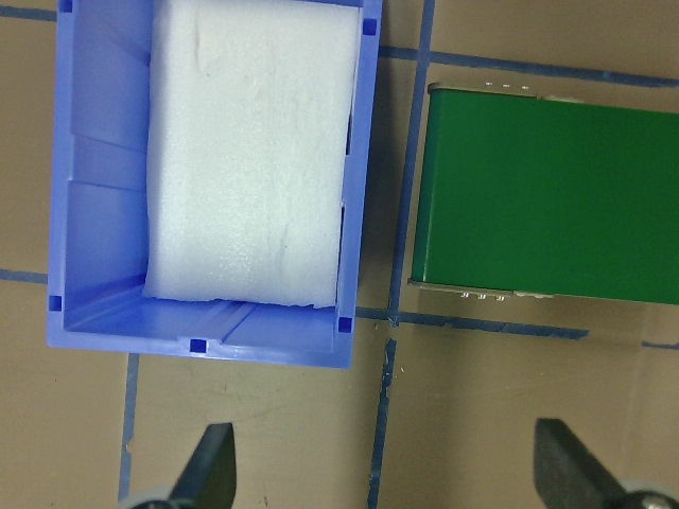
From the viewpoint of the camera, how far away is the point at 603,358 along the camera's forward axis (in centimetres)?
46.4

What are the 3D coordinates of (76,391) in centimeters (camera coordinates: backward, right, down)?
(-46.4, -25.4, 13.1)

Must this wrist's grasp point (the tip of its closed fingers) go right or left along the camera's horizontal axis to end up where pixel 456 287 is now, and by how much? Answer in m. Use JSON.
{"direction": "right", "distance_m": 0.077}

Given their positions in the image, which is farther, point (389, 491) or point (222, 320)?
point (389, 491)

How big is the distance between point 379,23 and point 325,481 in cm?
40.3

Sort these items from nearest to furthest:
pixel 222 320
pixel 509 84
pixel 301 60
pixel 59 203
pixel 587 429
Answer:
1. pixel 59 203
2. pixel 222 320
3. pixel 301 60
4. pixel 509 84
5. pixel 587 429

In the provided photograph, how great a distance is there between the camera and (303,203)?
0.418 m

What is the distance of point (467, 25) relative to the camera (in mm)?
437

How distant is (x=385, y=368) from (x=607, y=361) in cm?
21.0

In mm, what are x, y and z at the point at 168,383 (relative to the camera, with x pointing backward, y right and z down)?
(-464, -166, 123)

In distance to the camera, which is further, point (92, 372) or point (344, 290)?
point (92, 372)

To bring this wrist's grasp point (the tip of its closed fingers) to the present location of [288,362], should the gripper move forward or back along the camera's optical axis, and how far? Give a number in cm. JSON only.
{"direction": "forward", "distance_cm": 16.4}

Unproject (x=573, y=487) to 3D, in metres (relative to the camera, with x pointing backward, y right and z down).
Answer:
(-0.121, 0.057, 0.058)

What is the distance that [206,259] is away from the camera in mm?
420

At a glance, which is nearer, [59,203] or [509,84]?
[59,203]

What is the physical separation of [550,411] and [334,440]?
20.7 cm

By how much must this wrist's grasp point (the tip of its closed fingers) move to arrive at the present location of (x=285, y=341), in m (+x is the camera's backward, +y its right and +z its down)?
(-0.180, -0.052, 0.003)

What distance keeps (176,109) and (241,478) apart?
34.6cm

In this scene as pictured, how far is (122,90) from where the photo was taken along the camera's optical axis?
1.227 ft

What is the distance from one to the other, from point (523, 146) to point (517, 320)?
16.9 centimetres

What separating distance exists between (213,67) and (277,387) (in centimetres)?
29.2

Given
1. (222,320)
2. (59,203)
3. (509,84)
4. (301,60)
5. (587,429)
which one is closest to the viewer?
(59,203)

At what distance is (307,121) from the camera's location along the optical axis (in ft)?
1.357

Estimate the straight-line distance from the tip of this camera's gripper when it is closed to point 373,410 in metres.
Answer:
0.321

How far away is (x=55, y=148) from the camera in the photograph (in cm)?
31.5

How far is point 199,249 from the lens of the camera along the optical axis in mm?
420

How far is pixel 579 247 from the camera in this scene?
1.259ft
